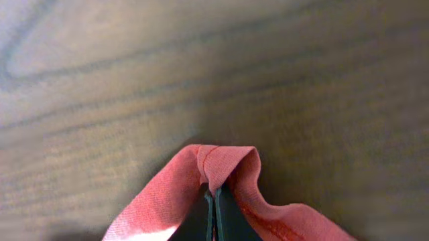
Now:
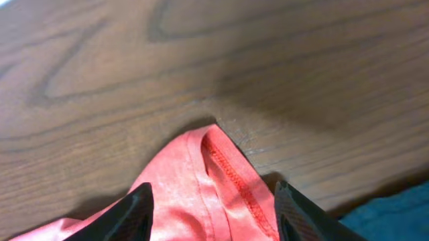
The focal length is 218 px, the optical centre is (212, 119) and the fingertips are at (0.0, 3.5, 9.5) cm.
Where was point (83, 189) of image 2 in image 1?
[59, 219]
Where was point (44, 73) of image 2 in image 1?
[7, 40]
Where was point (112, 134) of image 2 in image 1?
[104, 137]
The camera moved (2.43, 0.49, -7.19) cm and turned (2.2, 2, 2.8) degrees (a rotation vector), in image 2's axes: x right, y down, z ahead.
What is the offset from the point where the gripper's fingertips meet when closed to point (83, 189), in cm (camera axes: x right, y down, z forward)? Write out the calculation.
Same point in image 1: (59, 219)
Lens distortion: small
Without the rotation = (59, 219) rotated by (-2.2, -2, -2.8) degrees = (50, 240)
Shift in y = 240 - 189 = 51 px
Pixels from centre = 240 - 119 = 121 px
Depth = (focal length · move down - pixels from centre · move ahead) / shift = (218 · 0.49 - 121 · (-7.19)) / 51 = (106.82 - (-869.99)) / 51 = 976.81 / 51 = 19.2 cm
Right of the camera = (x - centre x) · depth / focal length = (83 - 212) · 19.2 / 218 = -11.4 cm
Down from the camera = (y - centre y) · depth / focal length = (189 - 119) · 19.2 / 218 = 6.2 cm
From the fingertips = (right, down, depth) - fingertips = (-11.4, 6.2, 19.2) - (0.0, 3.5, 9.5) = (-11.4, 2.7, 9.7) cm
Is that point where the fingertips would close? no
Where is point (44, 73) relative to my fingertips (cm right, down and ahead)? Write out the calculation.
Same point in image 1: (7, 40)
Lens distortion: small
Without the rotation = (7, 40) rotated by (-2.2, -2, -2.8) degrees = (-9, 57)
Shift in x = -9 - 44 = -53 px
Pixels from centre = -9 - 212 = -221 px
Depth = (focal length · move right - pixels from centre · move ahead) / shift = (218 · 2.43 - (-221) · (-7.19)) / (-53) = (529.74 - 1588.99) / (-53) = -1059.25 / (-53) = 20.0 cm
Right of the camera ≈ -15.6 cm
Down from the camera ≈ -4.3 cm
From the fingertips = (right, down, depth) - fingertips = (-15.6, -4.3, 20.0) - (0.0, 3.5, 9.5) = (-15.6, -7.8, 10.5) cm
Is that point where the fingertips would close? no
